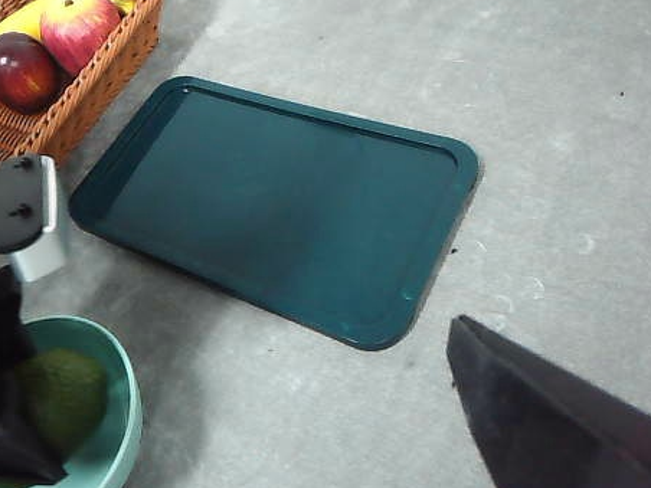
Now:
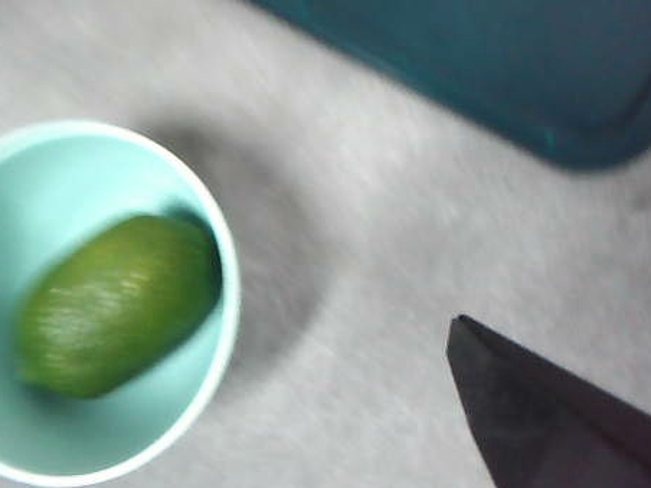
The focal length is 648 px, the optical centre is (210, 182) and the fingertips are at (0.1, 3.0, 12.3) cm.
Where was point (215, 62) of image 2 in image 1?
[147, 305]
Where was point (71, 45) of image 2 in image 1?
[55, 303]
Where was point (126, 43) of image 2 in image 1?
[89, 298]
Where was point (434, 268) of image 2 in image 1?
[288, 421]
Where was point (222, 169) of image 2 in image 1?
[151, 371]
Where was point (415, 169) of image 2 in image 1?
[273, 358]
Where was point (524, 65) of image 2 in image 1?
[331, 288]
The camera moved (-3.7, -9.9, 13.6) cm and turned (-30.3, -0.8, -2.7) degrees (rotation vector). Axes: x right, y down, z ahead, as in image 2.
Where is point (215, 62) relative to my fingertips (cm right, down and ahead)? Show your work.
In image 1: (147, 305)
Lens distortion: small
Corrected for the turn = (147, 305) rotated by (30.3, 0.8, 2.7) degrees = (156, -51)
Shift in y = -51 - 62 = -113 px
Pixels from centre = -51 - 182 = -233 px
Depth = (focal length × move down - pixels from centre × move ahead) / shift = (648 × (-9.9) - (-233) × 13.6) / (-113) = (-6415.2 - (-3168.8)) / (-113) = -3246.4 / (-113) = 28.7 cm
Right of the camera = (x - centre x) × depth / focal length = (215 - 210) × 28.7 / 648 = 0.2 cm
Down from the camera = (y - centre y) × depth / focal length = (62 - 182) × 28.7 / 648 = -5.3 cm
From the fingertips = (right, down, depth) - fingertips = (0.2, -5.3, 28.7) - (0.1, 3.0, 12.3) = (0.1, -8.3, 16.4) cm
If I closed now, would that point be between the fingertips? no
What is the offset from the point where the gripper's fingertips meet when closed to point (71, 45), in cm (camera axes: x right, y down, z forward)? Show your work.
In image 1: (55, 303)
Lens distortion: small
Corrected for the turn = (55, 303) rotated by (30.3, 0.8, 2.7) degrees = (60, -58)
Shift in y = -58 - 45 = -103 px
Pixels from centre = -58 - 182 = -240 px
Depth = (focal length × move down - pixels from centre × move ahead) / shift = (648 × (-9.9) - (-240) × 13.6) / (-103) = (-6415.2 - (-3264)) / (-103) = -3151.2 / (-103) = 30.6 cm
Right of the camera = (x - centre x) × depth / focal length = (71 - 210) × 30.6 / 648 = -6.6 cm
Down from the camera = (y - centre y) × depth / focal length = (45 - 182) × 30.6 / 648 = -6.5 cm
From the fingertips = (right, down, depth) - fingertips = (-6.6, -6.5, 30.6) - (0.1, 3.0, 12.3) = (-6.7, -9.5, 18.3) cm
If I closed now, would that point be between the fingertips? no
